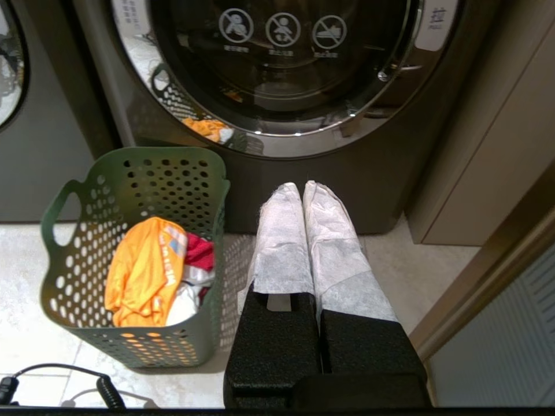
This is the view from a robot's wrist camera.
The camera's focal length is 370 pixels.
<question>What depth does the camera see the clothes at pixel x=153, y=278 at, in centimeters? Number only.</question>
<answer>74.7</answer>
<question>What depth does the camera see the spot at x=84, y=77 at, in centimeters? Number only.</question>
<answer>68.5</answer>
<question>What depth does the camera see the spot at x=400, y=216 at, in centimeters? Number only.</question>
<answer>101.8</answer>
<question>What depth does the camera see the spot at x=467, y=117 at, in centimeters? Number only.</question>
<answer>71.6</answer>
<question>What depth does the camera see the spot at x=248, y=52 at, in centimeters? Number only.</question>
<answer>60.0</answer>
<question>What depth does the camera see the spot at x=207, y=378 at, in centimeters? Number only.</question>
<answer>74.3</answer>
